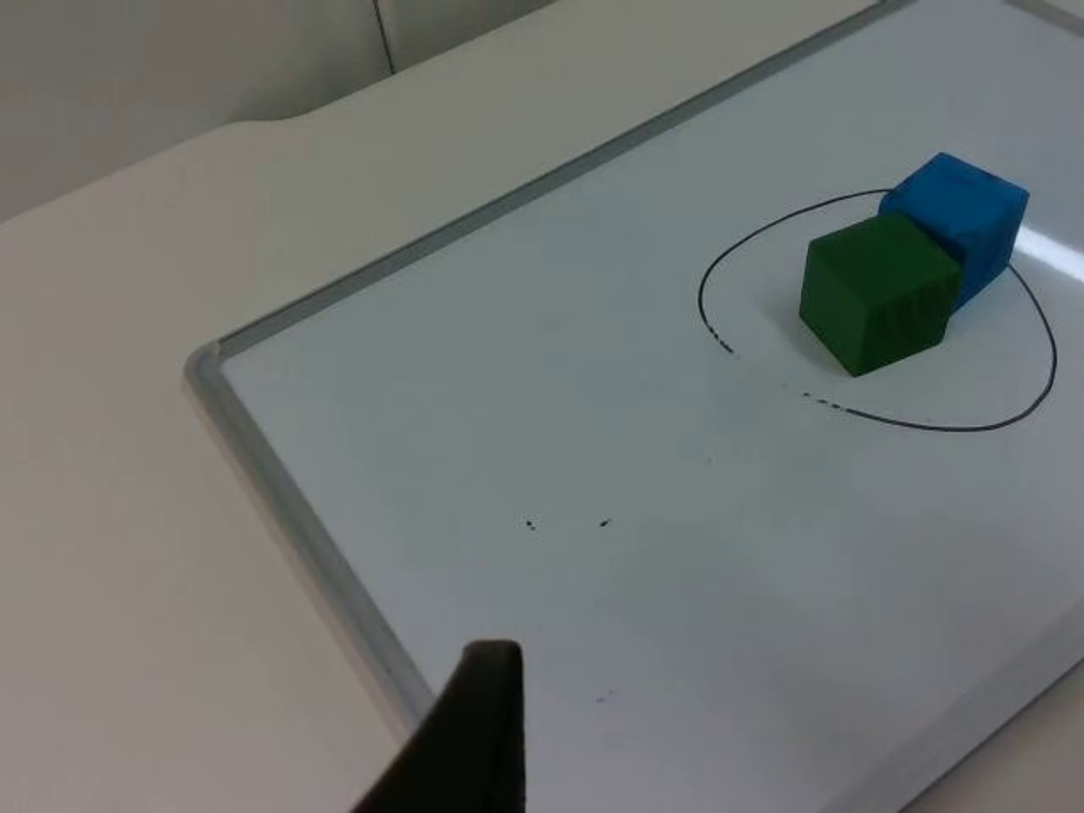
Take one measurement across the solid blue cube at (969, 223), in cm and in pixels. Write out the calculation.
Actual size ≈ 6.3 cm
Edges: (925, 166), (1004, 267)
Size in pixels = √((1004 − 925)² + (267 − 166)²) = 128 px
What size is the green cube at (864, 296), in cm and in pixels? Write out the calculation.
Actual size ≈ 7.5 cm
Edges: (804, 321), (953, 261)
Size in pixels = √((953 − 804)² + (321 − 261)²) = 161 px
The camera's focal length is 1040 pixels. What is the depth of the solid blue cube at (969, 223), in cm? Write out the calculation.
Depth = focal length × actual size / size in pixels = 1040 × 6.3 / 128 = 51.2 cm
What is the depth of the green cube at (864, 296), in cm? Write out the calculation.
Depth = focal length × actual size / size in pixels = 1040 × 7.5 / 161 = 48.4 cm
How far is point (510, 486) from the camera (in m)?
0.478
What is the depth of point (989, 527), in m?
0.436
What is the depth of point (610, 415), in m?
0.499
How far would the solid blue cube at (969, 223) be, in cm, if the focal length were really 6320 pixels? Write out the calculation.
Depth = focal length × actual size / size in pixels = 6320 × 6.3 / 128 = 311.1 cm
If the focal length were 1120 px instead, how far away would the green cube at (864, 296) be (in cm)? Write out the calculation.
Depth = focal length × actual size / size in pixels = 1120 × 7.5 / 161 = 52.2 cm
